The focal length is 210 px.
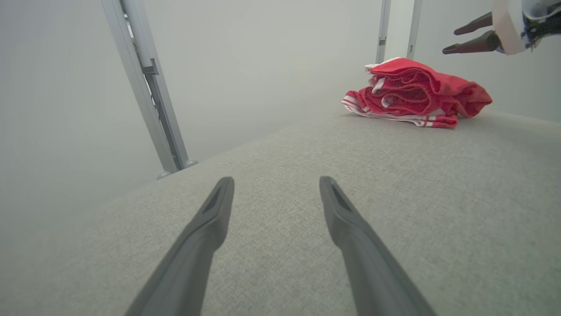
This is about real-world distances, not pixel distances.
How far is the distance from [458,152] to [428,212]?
13.0 cm

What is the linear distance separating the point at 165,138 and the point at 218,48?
10.43 inches

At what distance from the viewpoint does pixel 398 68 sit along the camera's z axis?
32.0cm

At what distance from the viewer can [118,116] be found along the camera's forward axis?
44.8 centimetres

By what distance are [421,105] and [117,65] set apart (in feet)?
1.854

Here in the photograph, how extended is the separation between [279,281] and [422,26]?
3.788 feet

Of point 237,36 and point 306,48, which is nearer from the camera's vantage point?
point 237,36

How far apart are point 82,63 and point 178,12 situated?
221mm

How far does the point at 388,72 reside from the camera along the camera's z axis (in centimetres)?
33.2

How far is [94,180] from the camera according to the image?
17.82 inches

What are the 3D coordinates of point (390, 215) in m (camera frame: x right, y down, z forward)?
(0.082, 0.036, 0.162)

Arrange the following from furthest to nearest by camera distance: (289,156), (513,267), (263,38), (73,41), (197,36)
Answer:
(263,38) → (197,36) → (73,41) → (289,156) → (513,267)

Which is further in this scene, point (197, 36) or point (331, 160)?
point (197, 36)

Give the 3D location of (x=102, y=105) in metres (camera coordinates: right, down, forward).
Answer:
(-0.365, -0.128, 0.423)

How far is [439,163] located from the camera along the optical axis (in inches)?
8.79

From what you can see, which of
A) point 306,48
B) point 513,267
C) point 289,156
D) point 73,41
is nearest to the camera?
point 513,267

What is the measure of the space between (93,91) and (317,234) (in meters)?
0.510

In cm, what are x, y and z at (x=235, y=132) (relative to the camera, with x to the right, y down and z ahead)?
(-14.2, -11.1, 65.9)

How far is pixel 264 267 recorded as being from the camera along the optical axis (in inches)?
5.26

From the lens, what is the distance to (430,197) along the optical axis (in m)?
0.177

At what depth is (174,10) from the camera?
45.2 cm

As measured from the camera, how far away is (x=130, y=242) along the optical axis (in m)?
0.166

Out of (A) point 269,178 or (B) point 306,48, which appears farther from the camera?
(B) point 306,48
